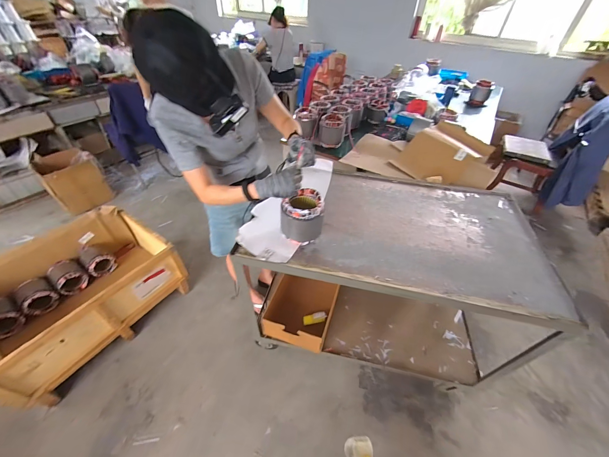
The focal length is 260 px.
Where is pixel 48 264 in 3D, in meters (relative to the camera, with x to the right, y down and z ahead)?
(-1.726, 0.243, 1.746)

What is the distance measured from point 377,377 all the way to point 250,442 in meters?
0.734

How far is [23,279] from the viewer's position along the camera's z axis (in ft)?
5.345

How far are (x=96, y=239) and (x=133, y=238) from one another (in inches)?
8.97

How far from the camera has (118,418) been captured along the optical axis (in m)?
1.269

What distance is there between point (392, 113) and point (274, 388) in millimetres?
2012

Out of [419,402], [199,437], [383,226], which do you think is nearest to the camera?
[383,226]

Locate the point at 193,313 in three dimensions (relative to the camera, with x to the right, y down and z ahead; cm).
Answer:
(-69.9, 53.6, 163.1)

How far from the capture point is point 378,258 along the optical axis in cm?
93.5

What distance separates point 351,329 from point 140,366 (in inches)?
48.02

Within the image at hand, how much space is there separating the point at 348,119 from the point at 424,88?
4.186 ft

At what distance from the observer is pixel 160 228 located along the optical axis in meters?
2.517

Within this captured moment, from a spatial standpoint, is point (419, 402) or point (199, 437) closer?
point (199, 437)

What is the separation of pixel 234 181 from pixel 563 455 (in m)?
2.021

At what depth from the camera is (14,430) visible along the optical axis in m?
1.218

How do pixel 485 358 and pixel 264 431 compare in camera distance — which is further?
pixel 485 358

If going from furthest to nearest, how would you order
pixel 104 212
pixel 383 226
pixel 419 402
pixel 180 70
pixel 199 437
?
pixel 104 212
pixel 419 402
pixel 199 437
pixel 383 226
pixel 180 70

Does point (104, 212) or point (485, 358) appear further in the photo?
point (104, 212)

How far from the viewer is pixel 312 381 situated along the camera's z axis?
54.56 inches

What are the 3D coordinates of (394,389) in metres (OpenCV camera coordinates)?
(0.497, 0.890, 1.432)

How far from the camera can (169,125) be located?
77.8cm

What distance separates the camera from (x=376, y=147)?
64.70 inches

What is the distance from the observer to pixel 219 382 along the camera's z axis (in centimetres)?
138.6
